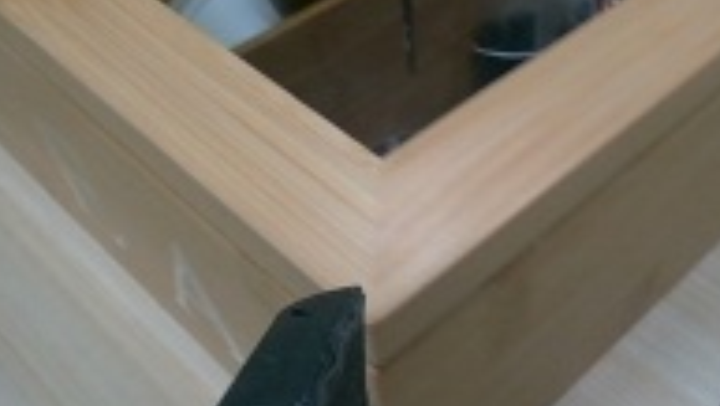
[request] I'd like the distance from the camera to the surface at <214, 217>.
[reply] around 143 millimetres
[request] I'd like the distance from the camera to the surface at <516, 1>.
[reply] around 218 millimetres
[request] I'd like the distance from the camera to the surface at <289, 392>.
[reply] around 72 millimetres
[request] I'd like the distance from the camera to the surface at <636, 121>.
[reply] around 139 millimetres
[request] I'd like the distance from the camera to the surface at <311, 13>.
[reply] around 187 millimetres
